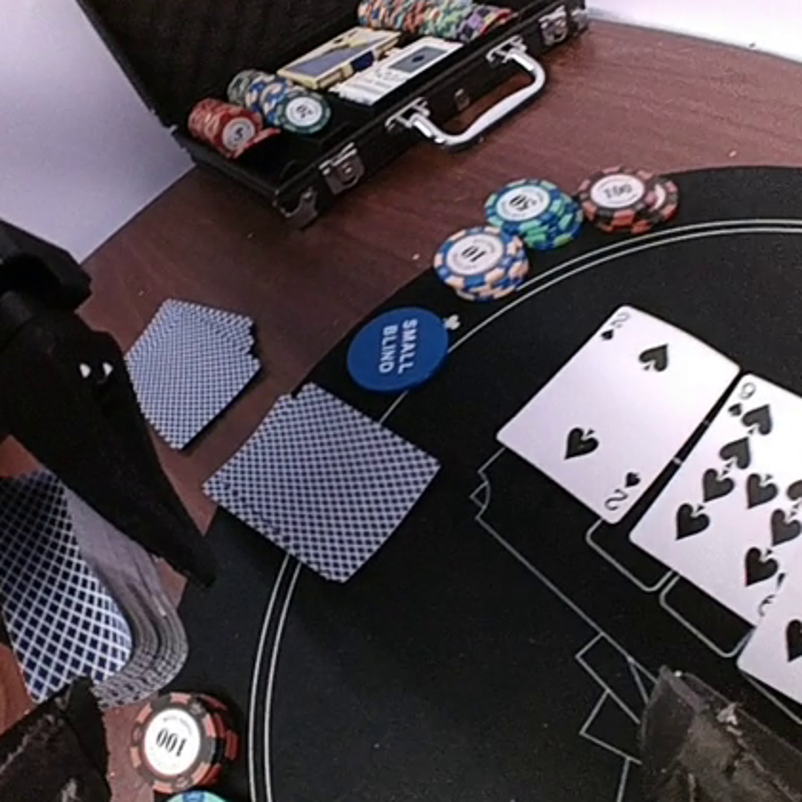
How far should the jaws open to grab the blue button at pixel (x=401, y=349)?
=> 0.048 m.
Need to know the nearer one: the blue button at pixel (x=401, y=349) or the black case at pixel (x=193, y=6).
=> The blue button.
